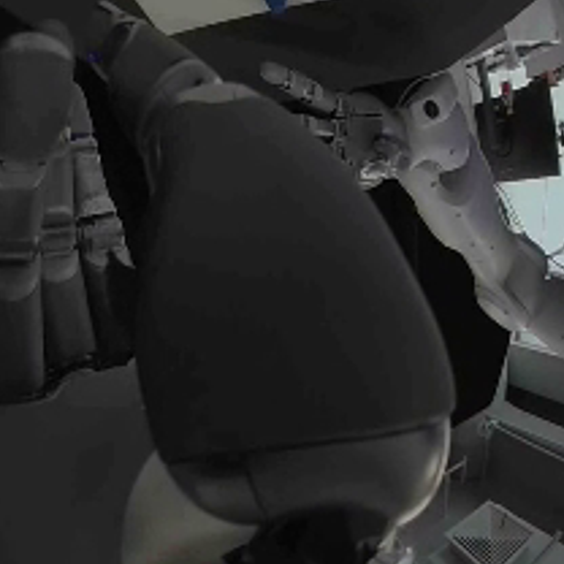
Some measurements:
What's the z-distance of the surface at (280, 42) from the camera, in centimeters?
40.8
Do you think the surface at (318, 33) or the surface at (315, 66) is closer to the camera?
surface at (318, 33)
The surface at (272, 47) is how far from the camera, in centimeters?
41.9
